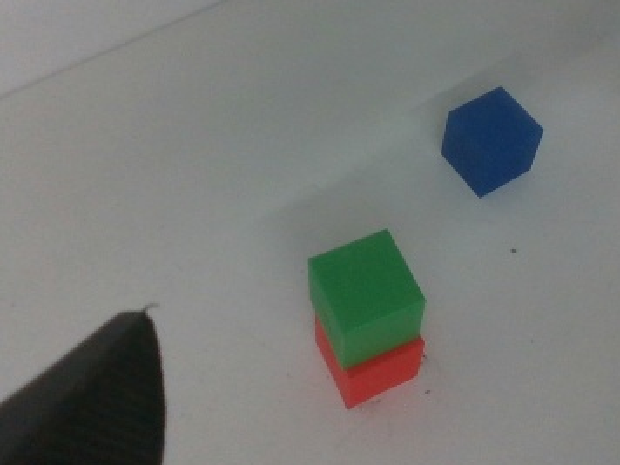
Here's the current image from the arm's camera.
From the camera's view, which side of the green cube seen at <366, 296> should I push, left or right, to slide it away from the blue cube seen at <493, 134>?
right
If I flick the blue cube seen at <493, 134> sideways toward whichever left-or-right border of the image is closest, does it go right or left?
right
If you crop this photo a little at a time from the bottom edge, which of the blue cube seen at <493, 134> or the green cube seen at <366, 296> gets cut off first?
the green cube
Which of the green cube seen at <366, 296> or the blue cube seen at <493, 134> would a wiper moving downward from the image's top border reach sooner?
the blue cube
